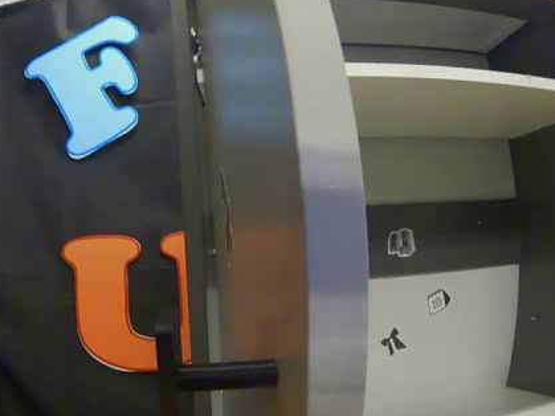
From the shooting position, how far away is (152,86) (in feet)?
2.626

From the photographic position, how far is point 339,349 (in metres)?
0.101

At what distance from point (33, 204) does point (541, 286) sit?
3.007 feet

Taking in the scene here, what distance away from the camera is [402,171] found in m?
0.629

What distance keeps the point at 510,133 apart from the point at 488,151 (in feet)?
0.205

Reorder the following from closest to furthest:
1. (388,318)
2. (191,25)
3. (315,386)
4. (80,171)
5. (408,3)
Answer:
(315,386) < (191,25) < (408,3) < (388,318) < (80,171)

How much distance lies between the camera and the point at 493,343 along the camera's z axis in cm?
62.4

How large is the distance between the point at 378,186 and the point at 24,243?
650mm

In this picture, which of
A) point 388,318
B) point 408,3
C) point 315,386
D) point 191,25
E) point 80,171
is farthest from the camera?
point 80,171

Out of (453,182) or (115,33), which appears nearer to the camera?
(453,182)

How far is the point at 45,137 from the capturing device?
756 millimetres

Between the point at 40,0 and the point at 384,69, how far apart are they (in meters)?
0.883

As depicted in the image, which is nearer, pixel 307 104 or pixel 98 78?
pixel 307 104

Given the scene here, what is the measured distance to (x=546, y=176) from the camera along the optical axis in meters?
0.545

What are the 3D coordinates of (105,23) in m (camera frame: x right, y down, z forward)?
(-0.351, -0.473, 0.798)

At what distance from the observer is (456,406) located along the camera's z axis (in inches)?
21.99

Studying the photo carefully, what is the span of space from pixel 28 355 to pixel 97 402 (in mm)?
174

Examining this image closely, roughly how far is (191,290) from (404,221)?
1.355 ft

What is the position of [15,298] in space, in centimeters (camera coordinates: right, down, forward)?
(-50.0, 19.5, 68.4)

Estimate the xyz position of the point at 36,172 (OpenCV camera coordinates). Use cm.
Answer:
(-47.2, -8.9, 74.2)

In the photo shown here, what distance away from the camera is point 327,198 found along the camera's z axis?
4.12 inches

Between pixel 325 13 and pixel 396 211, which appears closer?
pixel 325 13

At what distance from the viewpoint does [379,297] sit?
2.012 ft
